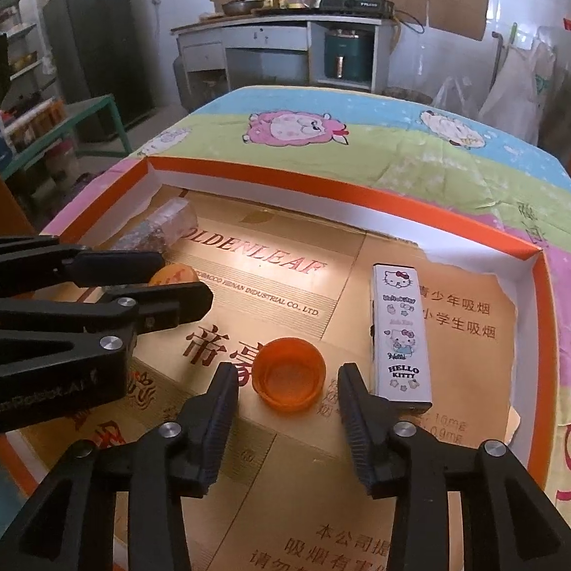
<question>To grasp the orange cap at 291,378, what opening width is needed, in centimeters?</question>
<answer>About 3.0 cm across.</answer>
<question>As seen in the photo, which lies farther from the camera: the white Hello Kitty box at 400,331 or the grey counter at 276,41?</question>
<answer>The grey counter is further away.</answer>
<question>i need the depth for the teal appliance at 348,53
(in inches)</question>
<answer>About 45.5 in.</answer>
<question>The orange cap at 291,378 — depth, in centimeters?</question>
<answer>It's 12.9 cm away.</answer>
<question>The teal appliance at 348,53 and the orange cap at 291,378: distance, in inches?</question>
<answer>That's roughly 63.4 in.</answer>
